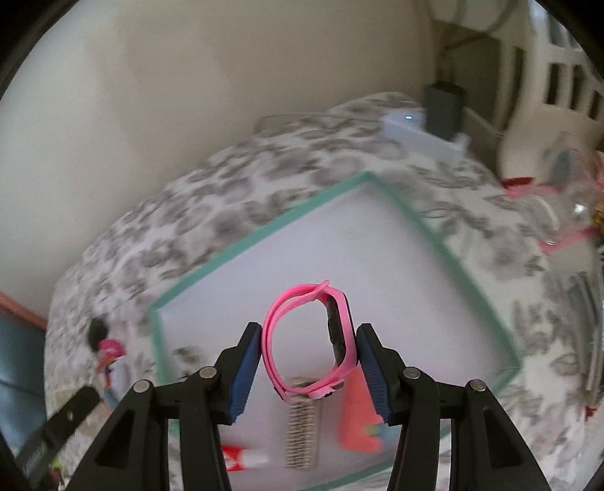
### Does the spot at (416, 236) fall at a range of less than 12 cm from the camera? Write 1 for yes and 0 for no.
0

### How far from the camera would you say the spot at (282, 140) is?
Around 35.2 cm.

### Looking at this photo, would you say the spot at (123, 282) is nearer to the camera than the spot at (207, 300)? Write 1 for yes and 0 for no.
0

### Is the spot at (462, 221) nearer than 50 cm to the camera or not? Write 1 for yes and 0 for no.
1

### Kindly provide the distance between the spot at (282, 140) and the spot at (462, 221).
Around 28.7 cm.

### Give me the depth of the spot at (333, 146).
Around 30.6 cm.

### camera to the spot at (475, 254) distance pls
Around 17.8 cm.

